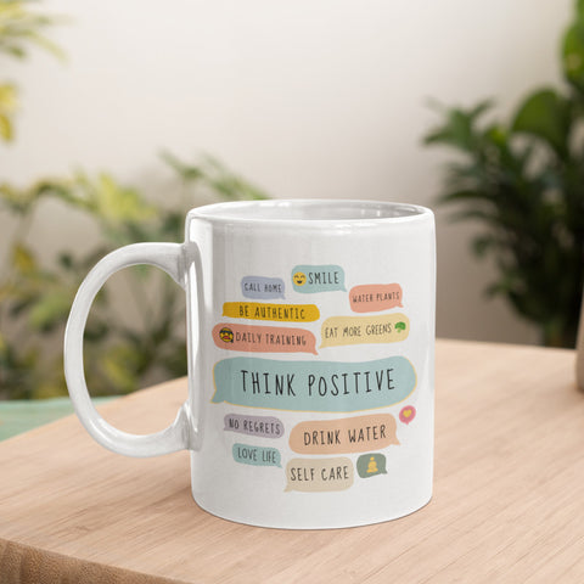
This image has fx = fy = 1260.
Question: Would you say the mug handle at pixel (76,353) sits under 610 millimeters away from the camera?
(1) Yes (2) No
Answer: 1

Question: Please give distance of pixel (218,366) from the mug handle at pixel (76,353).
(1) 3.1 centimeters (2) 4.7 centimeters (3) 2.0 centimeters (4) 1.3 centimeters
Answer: 2

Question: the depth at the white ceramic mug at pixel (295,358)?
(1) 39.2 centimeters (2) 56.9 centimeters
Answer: 1

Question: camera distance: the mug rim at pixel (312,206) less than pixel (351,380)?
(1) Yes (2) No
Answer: 2

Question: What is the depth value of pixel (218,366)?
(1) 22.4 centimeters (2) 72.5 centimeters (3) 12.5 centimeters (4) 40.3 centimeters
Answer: 4

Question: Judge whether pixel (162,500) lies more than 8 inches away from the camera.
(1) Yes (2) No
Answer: 1

